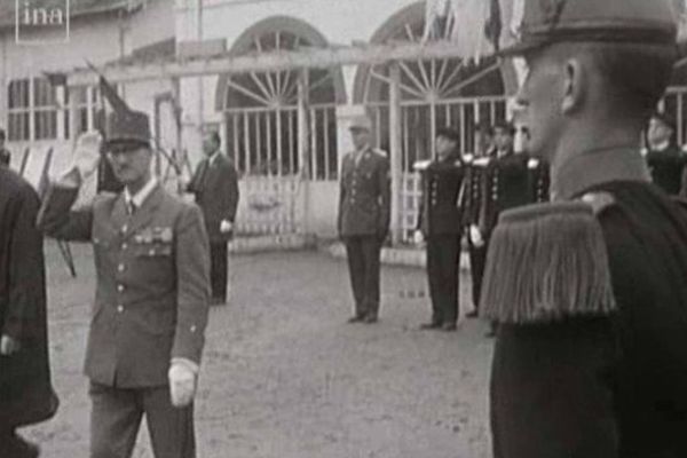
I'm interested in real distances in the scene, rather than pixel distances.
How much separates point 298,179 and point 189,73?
2.34m

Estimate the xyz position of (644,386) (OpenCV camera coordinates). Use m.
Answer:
(0.40, 0.21, 2.39)

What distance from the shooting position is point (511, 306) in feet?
7.68

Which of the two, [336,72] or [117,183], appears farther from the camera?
[336,72]

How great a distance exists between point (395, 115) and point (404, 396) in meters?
12.4

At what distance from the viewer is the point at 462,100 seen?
25375 mm

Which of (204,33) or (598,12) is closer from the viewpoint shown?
(598,12)

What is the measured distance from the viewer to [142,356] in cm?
711

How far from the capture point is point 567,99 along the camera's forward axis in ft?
8.20

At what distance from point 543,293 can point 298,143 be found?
2628 cm

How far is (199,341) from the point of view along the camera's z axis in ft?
22.8

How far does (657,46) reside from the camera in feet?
8.25

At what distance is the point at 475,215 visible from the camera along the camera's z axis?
16094 mm

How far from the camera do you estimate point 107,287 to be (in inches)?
289

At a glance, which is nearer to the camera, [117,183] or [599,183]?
[599,183]

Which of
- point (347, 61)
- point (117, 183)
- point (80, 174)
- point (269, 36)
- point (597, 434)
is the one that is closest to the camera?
point (597, 434)

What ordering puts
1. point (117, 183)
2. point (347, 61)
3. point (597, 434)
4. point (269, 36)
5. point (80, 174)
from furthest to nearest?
1. point (269, 36)
2. point (347, 61)
3. point (117, 183)
4. point (80, 174)
5. point (597, 434)

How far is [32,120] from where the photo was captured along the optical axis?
37.9 metres

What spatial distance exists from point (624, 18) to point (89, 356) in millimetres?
5016

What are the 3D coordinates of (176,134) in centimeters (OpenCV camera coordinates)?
(-281, -160, 3066)

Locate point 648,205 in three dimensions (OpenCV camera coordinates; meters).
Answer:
(0.43, -0.03, 2.53)

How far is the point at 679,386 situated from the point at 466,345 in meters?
12.7

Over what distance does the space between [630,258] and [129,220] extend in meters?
5.10
